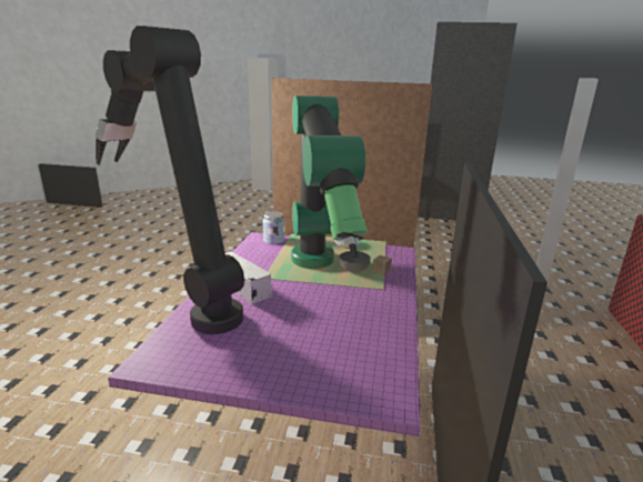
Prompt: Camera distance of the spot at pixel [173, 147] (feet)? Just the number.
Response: 3.1

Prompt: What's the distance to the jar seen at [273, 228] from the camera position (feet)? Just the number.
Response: 5.0

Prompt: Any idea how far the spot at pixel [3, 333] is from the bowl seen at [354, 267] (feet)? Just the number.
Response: 5.9

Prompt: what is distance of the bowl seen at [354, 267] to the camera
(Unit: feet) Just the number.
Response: 4.3

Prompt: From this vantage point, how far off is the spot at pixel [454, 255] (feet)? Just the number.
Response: 4.8

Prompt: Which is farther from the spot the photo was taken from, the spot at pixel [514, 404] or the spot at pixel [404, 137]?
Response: spot at pixel [404, 137]

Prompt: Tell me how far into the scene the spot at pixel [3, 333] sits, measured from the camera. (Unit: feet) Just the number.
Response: 6.8

